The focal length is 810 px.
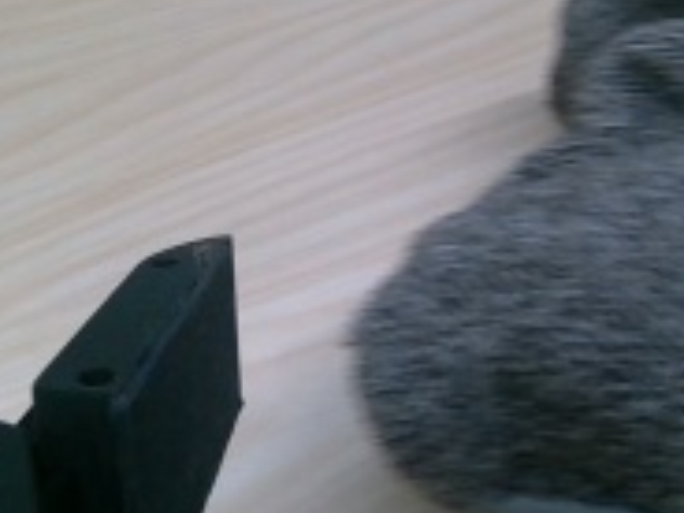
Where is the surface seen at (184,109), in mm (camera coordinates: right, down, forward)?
(-48, -46, 255)

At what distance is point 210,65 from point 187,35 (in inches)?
0.68

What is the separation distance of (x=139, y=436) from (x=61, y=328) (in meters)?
0.140

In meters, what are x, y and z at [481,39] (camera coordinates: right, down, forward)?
(0.050, -0.078, 0.285)

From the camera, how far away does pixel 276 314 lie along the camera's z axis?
0.208m

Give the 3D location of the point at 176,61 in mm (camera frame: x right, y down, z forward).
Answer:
(-54, -64, 270)

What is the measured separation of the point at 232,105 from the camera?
25.7cm

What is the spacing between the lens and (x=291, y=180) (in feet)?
0.781

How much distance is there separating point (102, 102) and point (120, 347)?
0.193m

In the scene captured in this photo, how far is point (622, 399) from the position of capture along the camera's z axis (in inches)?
4.89

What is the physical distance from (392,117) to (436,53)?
3.7 centimetres

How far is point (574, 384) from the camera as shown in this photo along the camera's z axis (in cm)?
12.7

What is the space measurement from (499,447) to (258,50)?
0.183m

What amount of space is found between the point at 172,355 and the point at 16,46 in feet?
0.731

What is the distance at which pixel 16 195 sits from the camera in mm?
231

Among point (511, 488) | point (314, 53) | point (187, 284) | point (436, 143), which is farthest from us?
point (314, 53)

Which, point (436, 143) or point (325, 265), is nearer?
point (325, 265)

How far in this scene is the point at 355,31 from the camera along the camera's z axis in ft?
0.930

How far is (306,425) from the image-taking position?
7.45 inches

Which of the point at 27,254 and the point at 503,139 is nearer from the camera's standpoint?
the point at 27,254

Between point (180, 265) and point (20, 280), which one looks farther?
point (20, 280)

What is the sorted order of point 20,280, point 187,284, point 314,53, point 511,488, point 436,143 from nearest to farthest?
point 187,284 < point 511,488 < point 20,280 < point 436,143 < point 314,53

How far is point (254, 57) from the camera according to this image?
10.72 inches
